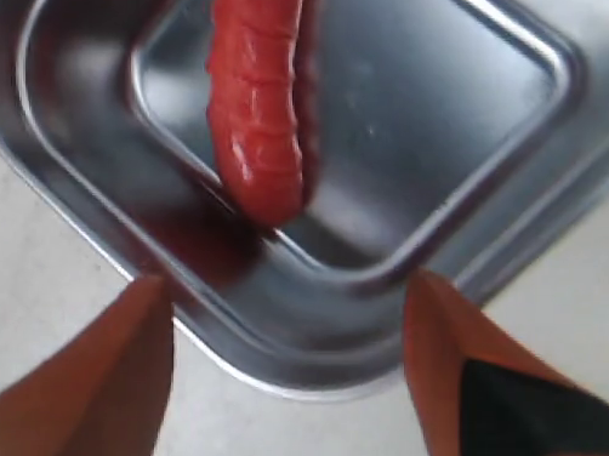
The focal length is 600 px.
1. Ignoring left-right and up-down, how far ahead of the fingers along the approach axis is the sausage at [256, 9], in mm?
about 77 mm
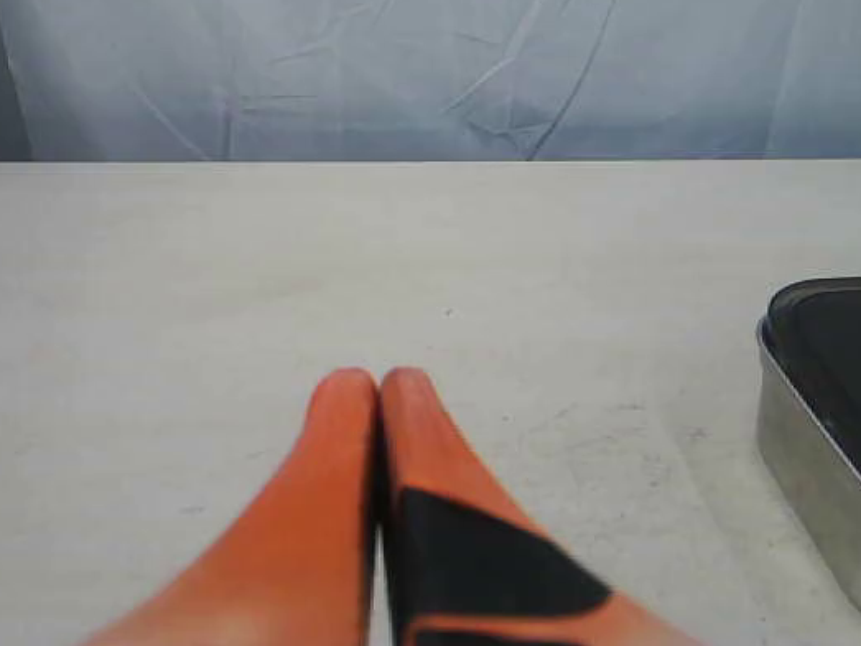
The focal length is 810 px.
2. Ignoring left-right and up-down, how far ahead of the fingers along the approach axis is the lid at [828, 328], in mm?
about 212 mm
